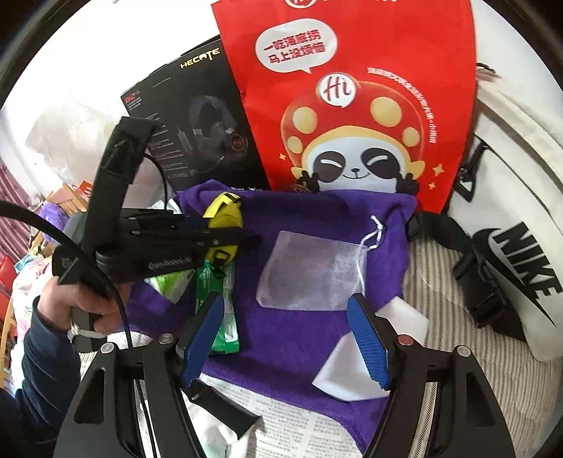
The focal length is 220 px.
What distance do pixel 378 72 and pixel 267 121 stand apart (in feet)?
0.406

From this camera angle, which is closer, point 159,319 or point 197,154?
point 159,319

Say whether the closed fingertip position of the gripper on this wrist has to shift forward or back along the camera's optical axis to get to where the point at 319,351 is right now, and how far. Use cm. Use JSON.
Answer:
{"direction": "forward", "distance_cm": 4.2}

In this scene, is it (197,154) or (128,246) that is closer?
(128,246)

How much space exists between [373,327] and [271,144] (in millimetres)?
211

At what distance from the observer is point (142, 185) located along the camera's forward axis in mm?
322

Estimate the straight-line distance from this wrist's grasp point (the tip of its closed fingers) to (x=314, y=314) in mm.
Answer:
76

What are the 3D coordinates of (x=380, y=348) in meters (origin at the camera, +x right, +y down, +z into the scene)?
(0.036, 0.041, 0.069)

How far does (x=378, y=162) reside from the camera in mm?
192

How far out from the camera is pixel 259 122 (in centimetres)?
20.8

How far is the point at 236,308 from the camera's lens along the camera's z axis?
0.699 feet

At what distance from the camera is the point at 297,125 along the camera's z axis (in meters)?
0.196

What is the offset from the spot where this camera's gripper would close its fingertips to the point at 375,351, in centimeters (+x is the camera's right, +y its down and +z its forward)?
(3.5, 0.8, -5.6)

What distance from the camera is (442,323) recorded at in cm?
16.0

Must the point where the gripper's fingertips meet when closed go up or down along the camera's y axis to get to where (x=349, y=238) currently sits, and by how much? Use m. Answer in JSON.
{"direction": "up", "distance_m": 0.038}

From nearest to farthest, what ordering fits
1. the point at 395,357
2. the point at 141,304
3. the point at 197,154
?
the point at 395,357 → the point at 141,304 → the point at 197,154

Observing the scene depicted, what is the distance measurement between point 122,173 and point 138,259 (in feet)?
0.177

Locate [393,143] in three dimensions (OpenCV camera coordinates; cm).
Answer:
(10.0, -8.9, 17.0)

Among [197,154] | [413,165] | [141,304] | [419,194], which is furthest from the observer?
[197,154]

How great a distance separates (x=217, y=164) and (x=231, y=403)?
0.959 ft

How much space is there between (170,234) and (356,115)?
18.8 cm

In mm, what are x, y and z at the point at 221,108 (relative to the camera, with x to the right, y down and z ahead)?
(-75, -150, 207)

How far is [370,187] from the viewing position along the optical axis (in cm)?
21.9

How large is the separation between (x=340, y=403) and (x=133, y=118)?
22.7 centimetres

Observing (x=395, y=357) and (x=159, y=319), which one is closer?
(x=395, y=357)

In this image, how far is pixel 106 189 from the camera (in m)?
0.094

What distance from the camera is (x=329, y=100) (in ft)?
0.534
